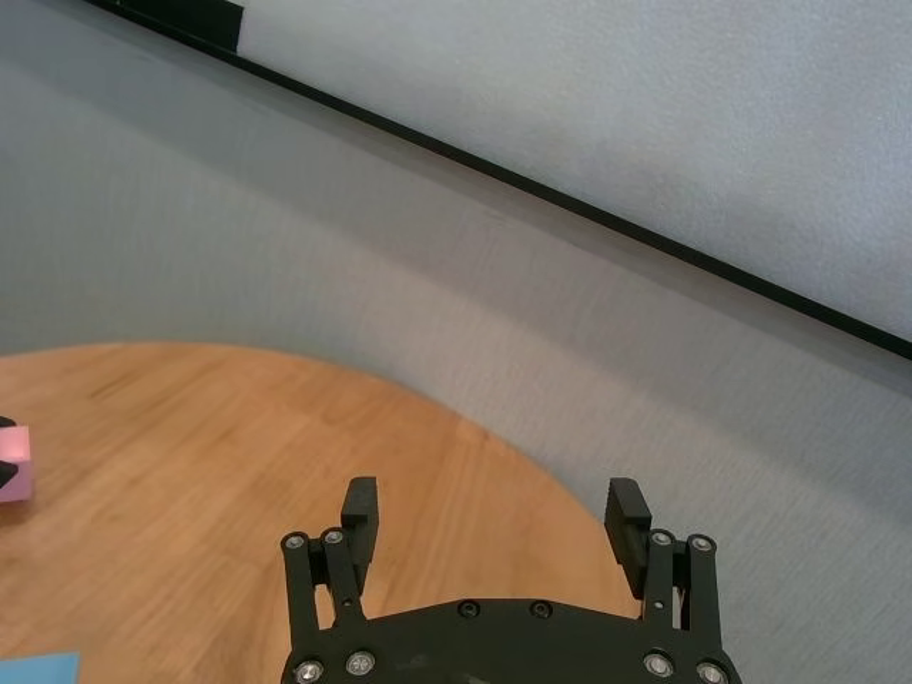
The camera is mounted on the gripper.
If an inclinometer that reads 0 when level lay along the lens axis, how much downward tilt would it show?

23°

